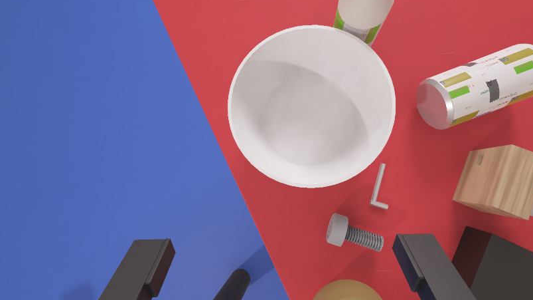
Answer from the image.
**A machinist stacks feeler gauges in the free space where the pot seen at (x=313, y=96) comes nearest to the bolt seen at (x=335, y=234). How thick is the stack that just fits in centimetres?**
5.1

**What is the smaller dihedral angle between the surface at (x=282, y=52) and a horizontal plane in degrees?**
73

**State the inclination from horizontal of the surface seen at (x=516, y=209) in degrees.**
0

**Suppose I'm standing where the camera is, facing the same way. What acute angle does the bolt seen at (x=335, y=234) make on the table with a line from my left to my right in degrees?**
18

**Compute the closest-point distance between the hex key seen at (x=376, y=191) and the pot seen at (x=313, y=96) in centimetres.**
4.3

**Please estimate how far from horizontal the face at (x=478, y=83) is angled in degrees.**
3

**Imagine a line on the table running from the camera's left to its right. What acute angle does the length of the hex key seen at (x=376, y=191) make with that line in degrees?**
73

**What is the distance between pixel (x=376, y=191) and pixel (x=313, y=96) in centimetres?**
15.7

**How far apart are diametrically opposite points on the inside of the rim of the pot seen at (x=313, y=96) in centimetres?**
17.9

